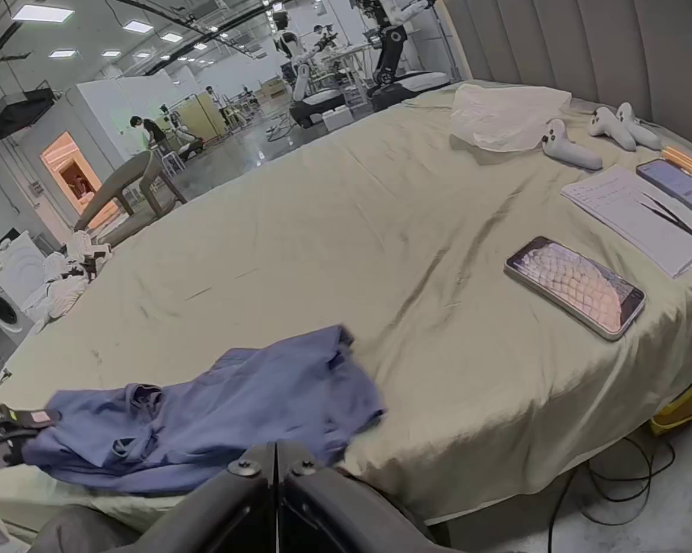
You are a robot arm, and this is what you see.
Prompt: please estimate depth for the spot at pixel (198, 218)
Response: 37.4 inches.

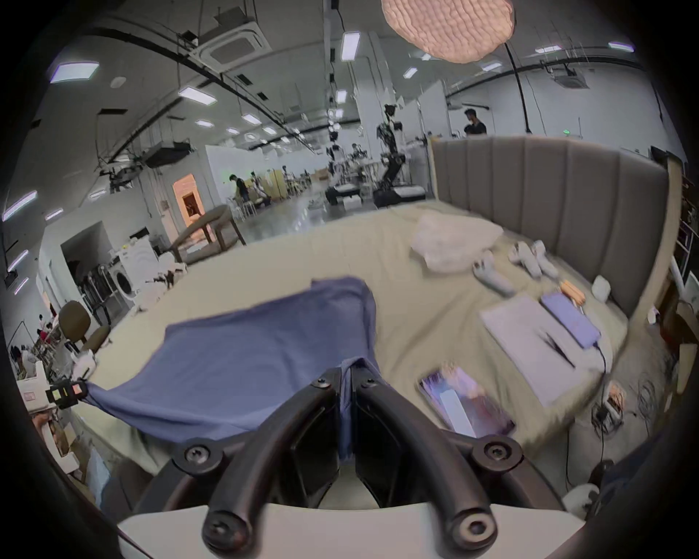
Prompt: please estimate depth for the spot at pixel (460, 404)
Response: 8.6 inches.

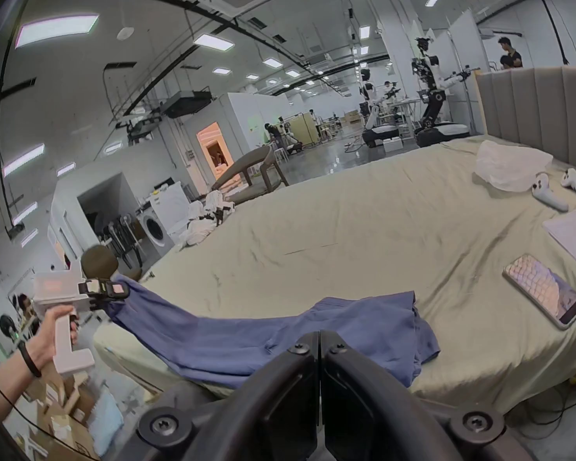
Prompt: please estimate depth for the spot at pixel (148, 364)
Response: 16.8 inches.

